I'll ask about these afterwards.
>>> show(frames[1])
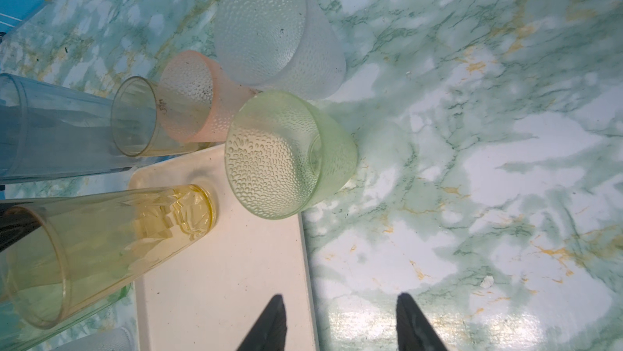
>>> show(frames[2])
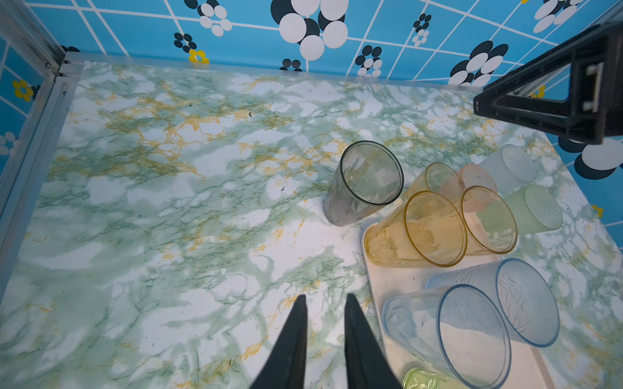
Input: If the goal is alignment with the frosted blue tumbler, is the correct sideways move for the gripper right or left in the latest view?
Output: right
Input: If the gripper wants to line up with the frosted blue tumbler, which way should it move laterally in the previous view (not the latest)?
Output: left
